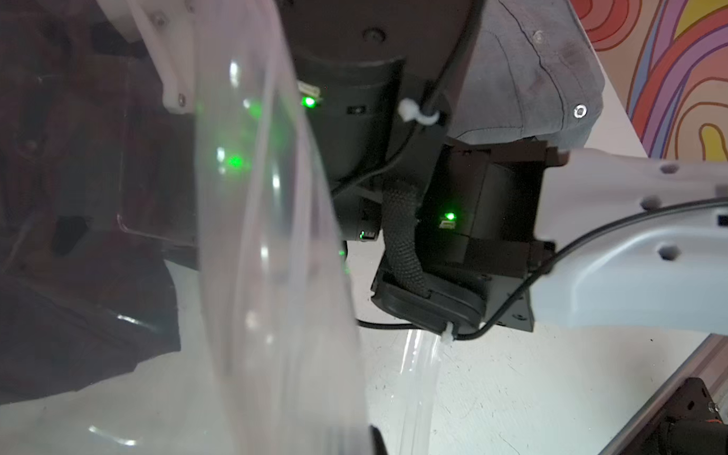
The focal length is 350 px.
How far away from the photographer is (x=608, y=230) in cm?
12.6

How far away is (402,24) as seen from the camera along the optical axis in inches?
4.02

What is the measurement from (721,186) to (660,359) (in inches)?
17.50

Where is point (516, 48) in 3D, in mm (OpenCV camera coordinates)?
(149, -163, 362)

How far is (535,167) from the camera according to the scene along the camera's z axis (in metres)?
0.152

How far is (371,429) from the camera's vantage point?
84mm

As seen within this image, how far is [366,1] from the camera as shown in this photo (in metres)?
0.103

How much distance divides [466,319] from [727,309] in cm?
8.7

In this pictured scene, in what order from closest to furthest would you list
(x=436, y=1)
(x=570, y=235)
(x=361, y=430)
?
(x=361, y=430)
(x=436, y=1)
(x=570, y=235)

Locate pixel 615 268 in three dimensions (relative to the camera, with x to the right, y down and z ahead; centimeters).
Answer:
(8.9, 1.4, 12.7)

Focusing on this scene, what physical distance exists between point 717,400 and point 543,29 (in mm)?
498

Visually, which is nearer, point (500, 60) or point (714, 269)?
point (714, 269)

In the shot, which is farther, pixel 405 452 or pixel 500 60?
pixel 500 60

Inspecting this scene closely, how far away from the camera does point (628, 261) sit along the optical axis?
0.125 m

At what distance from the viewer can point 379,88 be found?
103 millimetres

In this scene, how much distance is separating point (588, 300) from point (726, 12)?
2.056 ft

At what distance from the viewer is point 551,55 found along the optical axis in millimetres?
368

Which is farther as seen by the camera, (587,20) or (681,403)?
(587,20)

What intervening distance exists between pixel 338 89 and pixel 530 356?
0.363 meters

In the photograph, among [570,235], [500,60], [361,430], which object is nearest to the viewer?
[361,430]

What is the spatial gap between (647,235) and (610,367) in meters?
0.375

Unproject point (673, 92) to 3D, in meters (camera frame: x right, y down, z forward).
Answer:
(0.480, -0.194, 0.574)

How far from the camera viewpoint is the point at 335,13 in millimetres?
100
